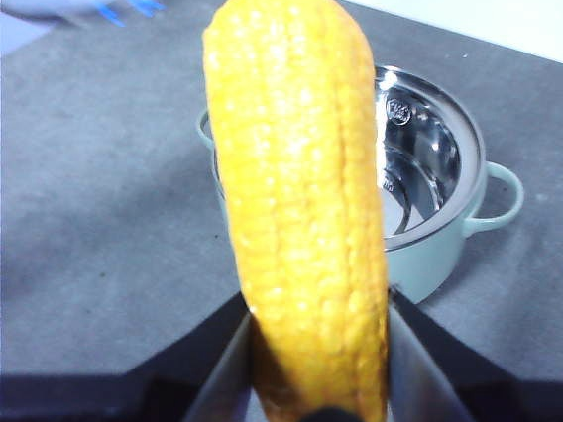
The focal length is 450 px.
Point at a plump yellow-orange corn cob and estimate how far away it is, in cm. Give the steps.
Pixel: (298, 190)
Opposite edges: (227, 219), (381, 209)
Size in the image = sqrt((381 - 227)^2 + (219 - 209)^2) = 154 px
Actual size ≈ 3.6 cm
Depth = focal length * actual size / size in the image = 450 * 3.6 / 154 = 10.5 cm
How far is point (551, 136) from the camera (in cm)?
57.6
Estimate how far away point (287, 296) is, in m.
0.10
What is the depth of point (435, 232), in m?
0.34
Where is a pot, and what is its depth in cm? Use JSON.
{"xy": [426, 164], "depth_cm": 44.3}
